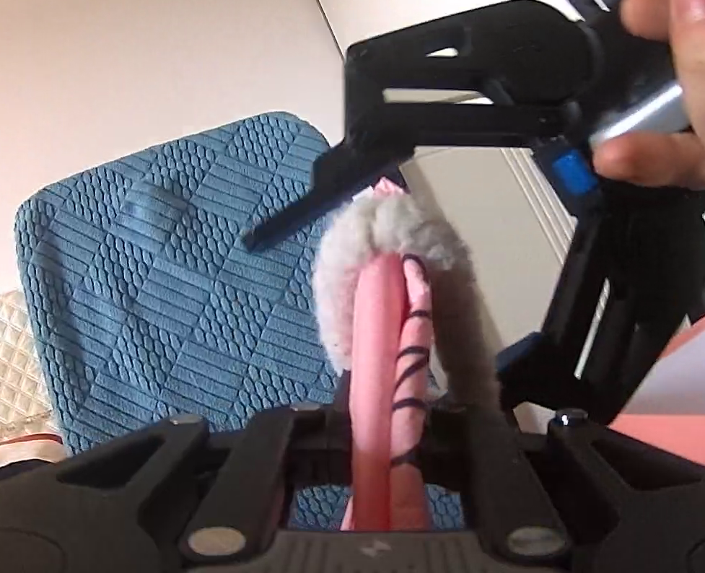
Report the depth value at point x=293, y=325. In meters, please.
Approx. 0.517 meters.
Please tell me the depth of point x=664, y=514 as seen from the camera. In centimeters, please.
Approx. 6.0 centimeters.
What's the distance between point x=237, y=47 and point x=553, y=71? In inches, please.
Approx. 59.2 inches.
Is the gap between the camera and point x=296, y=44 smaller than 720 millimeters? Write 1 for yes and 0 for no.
0
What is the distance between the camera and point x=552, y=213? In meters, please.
Approx. 0.573 meters.
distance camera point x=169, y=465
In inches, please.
Approx. 3.2 inches.
